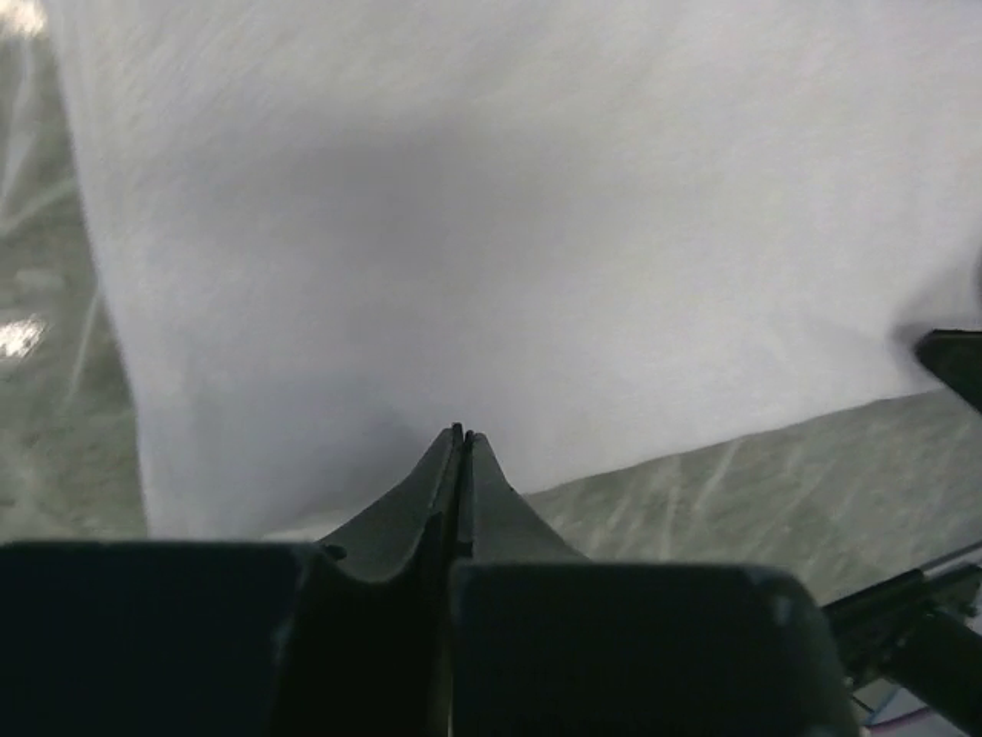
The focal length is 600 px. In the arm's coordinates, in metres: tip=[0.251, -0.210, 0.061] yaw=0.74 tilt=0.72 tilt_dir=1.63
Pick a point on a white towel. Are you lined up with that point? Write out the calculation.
White towel: pixel (611, 234)
Where the gripper would land if lowered vertically: (395, 382)
Error right in the picture ≈ 0.074 m
Error up in the picture ≈ 0.043 m
Picture right, in the arm's axes = (cos(yaw), sin(yaw)) = (cos(0.74), sin(0.74)) = (0.738, 0.674)
Picture up, in the arm's axes = (-sin(yaw), cos(yaw)) = (-0.674, 0.738)
Move = error right × picture right + error up × picture up = 0.074 × (0.738, 0.674) + 0.043 × (-0.674, 0.738) = (0.026, 0.082) m
New position = tip + move = (0.251, -0.210) + (0.026, 0.082) = (0.277, -0.128) m
Distance to move = √(0.026² + 0.082²) = 0.086 m
Lined up (within 0.02 m)? 0.086 ≥ 0.02, so no
